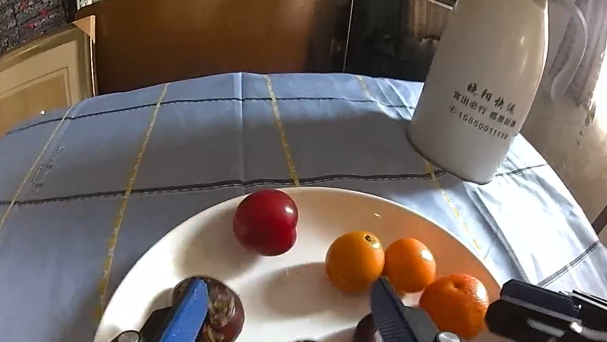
Query: Planning a pinch grasp: is the red plum narrower than the 2 inches finger gap? Answer yes or no.
Result: yes
Query: how far the tall white jug at (483, 81) from the chestnut at (218, 316)
A rough figure will do. Answer in a sentence.
Result: Measured point to point, the tall white jug and the chestnut are 12 inches apart.
Query: I'm trying to figure out if the chestnut or the white plate is closer to the camera. Which? Answer in a sentence.
Result: In the comparison between the chestnut and the white plate, the closer to the camera is the chestnut.
Query: For this image, determine the depth of the tall white jug. A rough figure will do. Answer in a sentence.
Result: In this image, the depth of the tall white jug is roughly 9 inches.
